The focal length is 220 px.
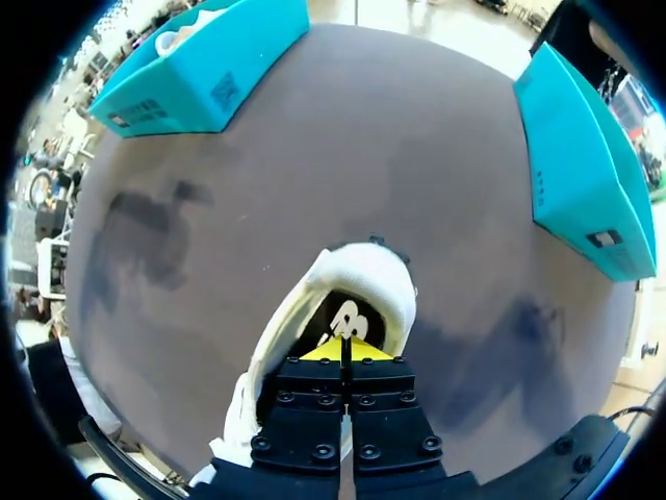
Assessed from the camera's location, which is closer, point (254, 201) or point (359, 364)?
point (359, 364)

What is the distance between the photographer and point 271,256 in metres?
0.198

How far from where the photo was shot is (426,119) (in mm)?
214

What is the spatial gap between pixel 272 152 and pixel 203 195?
9.4cm

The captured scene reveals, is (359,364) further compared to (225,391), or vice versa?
(225,391)

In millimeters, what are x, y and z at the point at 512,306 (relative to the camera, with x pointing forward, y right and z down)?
(190, 185, 57)

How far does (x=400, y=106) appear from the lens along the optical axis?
216 mm

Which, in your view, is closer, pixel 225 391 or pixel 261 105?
pixel 225 391

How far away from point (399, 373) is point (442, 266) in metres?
0.143

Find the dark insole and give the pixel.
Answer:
(348, 315)

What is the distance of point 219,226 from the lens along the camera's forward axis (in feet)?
0.663

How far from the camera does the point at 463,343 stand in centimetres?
18.8

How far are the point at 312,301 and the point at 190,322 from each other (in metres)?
0.184

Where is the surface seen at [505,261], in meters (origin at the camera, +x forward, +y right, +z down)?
(0.195, 0.172, 0.006)

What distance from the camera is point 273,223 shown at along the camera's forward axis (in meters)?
0.201

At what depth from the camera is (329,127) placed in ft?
0.697

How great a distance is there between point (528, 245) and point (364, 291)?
232 millimetres

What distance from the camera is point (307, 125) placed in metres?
0.213
